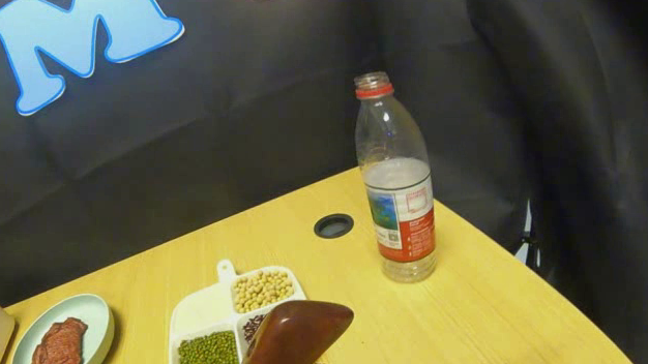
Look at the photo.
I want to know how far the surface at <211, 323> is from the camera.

29.3 cm.

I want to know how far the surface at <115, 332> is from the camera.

31.9 cm.

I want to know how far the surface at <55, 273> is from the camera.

50.9 cm.

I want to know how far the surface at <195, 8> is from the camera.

46.1 cm.

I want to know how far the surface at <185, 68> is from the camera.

48.9 cm.

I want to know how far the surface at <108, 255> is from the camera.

53.9 cm.

